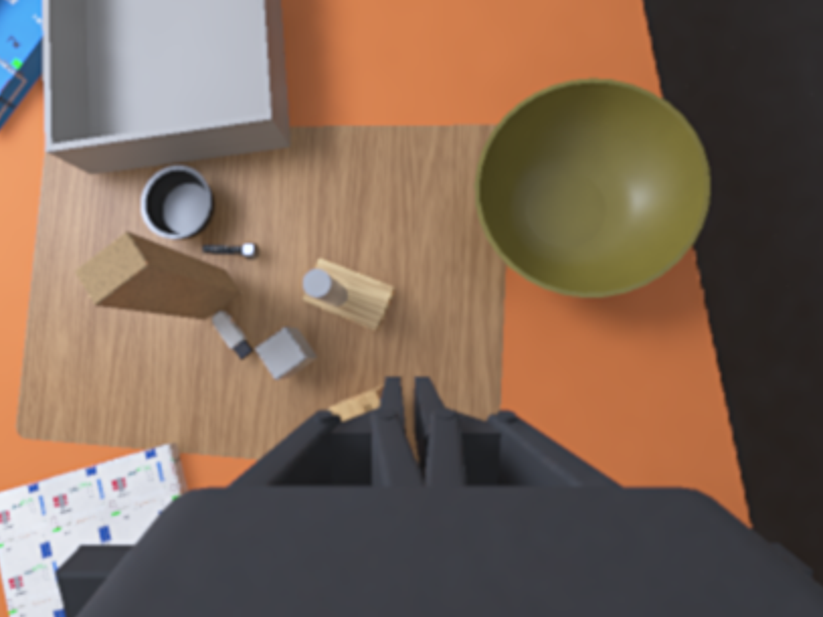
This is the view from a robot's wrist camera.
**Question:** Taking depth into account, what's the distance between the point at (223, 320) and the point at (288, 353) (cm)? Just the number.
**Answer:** 7.1

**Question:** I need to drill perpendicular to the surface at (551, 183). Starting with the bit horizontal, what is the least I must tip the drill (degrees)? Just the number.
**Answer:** 89

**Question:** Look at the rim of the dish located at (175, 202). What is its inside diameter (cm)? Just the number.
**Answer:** 5.4

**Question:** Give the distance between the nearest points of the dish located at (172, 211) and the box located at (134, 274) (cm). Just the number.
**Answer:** 3.2

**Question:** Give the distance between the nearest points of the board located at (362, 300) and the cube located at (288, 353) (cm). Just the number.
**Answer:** 2.2

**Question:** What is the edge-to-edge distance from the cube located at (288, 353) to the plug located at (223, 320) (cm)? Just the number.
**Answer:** 1.3

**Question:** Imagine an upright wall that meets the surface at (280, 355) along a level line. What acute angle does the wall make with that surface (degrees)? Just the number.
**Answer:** 90

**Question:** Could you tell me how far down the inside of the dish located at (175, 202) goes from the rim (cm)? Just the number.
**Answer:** 1.6

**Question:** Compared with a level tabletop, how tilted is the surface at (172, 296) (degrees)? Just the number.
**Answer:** 90

